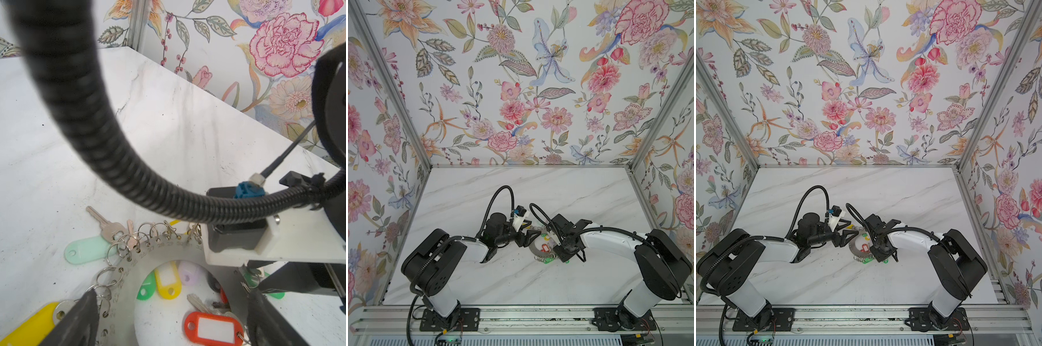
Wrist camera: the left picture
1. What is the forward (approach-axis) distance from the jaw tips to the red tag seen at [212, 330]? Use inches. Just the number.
1.8
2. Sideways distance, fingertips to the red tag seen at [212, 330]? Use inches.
right 1.4
